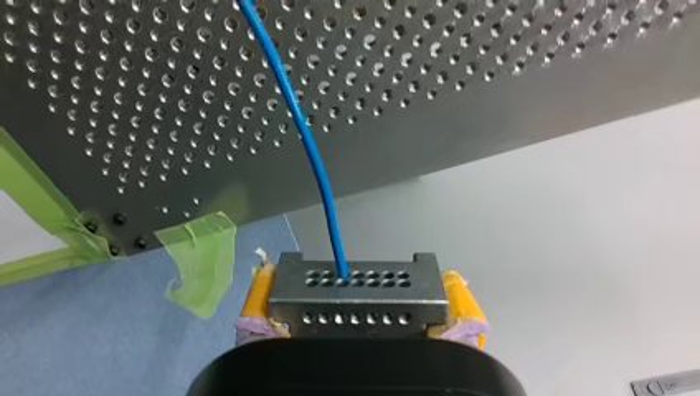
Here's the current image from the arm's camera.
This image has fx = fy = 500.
- closer: the point at x=573, y=251 or the point at x=524, y=146: The point at x=524, y=146
- the point at x=245, y=61 observed depth: 33.6 centimeters
- the point at x=411, y=126 distance from viewpoint: 37.0 centimeters
- depth to the point at x=94, y=327: 59.9 centimeters
